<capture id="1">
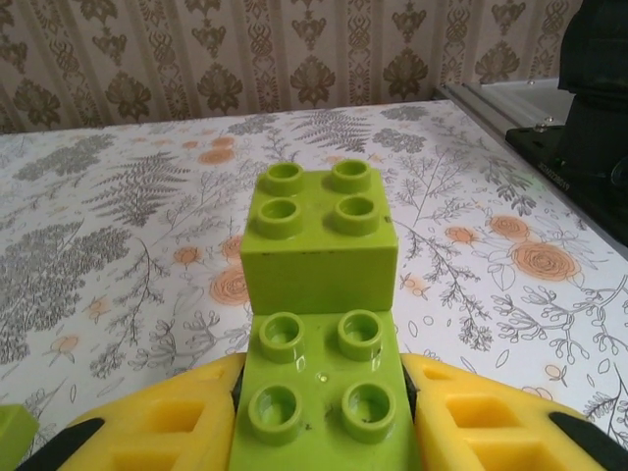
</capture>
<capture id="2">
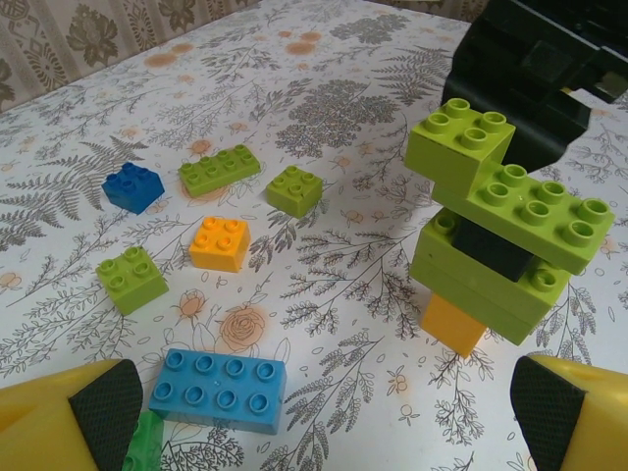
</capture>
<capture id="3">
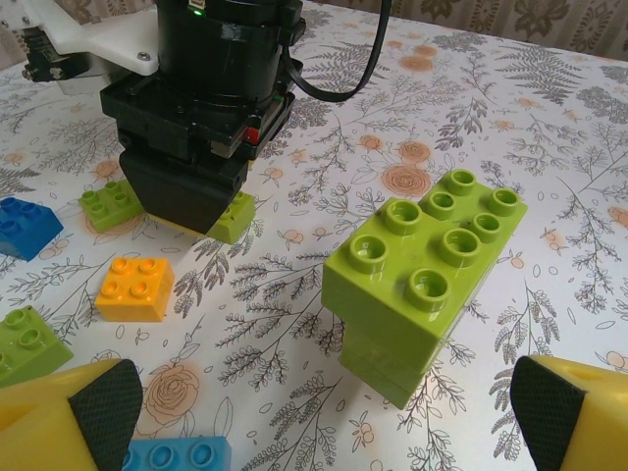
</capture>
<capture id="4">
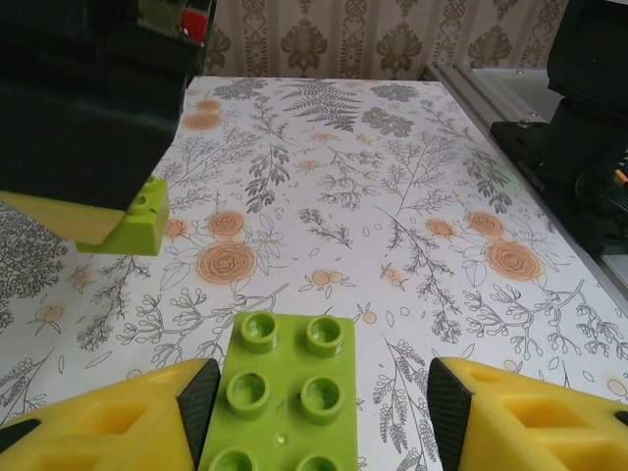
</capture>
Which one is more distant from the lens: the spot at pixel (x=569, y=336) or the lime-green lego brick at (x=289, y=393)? the spot at pixel (x=569, y=336)
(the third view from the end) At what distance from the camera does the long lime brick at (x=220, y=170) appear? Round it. roughly 32 cm
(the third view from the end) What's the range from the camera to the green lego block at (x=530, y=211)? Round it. roughly 14 cm
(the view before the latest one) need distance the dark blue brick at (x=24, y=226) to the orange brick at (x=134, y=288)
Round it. roughly 10 cm
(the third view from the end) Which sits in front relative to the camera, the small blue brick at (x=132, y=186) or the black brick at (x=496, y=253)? the black brick
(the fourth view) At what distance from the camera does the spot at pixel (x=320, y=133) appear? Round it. roughly 40 cm
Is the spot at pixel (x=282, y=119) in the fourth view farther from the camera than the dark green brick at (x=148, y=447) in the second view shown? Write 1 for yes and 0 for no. 1
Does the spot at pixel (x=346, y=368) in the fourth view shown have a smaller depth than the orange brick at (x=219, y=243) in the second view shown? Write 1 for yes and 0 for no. 1
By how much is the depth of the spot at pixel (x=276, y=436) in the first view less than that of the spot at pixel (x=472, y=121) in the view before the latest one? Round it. 31 cm
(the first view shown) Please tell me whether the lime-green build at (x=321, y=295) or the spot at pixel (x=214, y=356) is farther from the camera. the spot at pixel (x=214, y=356)
